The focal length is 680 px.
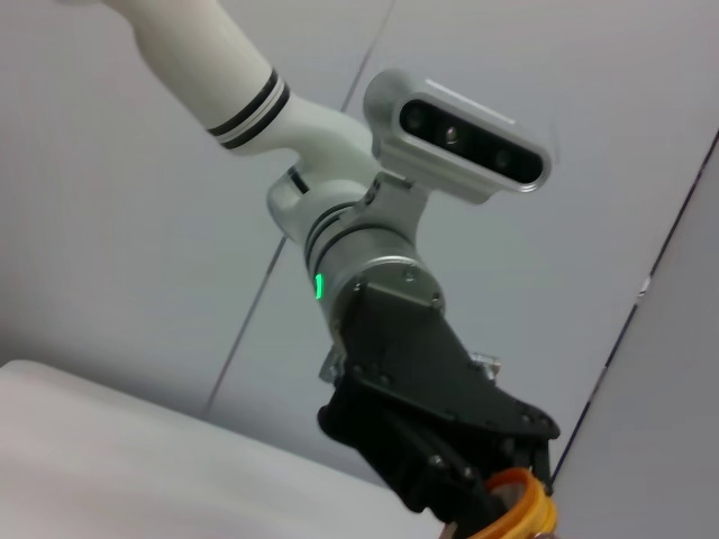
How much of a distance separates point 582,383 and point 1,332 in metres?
0.654

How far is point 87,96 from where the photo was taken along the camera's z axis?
2.230 ft

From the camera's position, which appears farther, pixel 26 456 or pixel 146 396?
pixel 146 396

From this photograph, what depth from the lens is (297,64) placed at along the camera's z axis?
71.2cm

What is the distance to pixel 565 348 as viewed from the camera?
82.3 centimetres

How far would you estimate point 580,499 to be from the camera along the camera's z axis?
0.819 m

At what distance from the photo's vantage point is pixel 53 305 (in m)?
0.708

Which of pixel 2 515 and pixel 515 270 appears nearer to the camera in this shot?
pixel 2 515

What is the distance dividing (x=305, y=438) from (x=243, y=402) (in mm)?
83

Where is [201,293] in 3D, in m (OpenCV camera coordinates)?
(-0.178, 0.024, 0.734)

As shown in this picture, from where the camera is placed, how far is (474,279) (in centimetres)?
78.7

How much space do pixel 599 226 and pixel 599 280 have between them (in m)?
0.065

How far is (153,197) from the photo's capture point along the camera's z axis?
708 mm

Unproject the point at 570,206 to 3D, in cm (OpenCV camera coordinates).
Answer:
(23.6, -7.6, 79.3)

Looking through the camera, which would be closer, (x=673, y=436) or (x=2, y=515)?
(x=2, y=515)

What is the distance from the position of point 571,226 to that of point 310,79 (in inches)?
13.50

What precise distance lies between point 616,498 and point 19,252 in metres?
0.694

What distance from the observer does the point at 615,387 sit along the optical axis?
2.719ft

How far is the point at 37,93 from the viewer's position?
672mm

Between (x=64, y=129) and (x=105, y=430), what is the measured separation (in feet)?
0.978

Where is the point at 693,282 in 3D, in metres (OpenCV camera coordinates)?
(0.375, 0.013, 0.790)
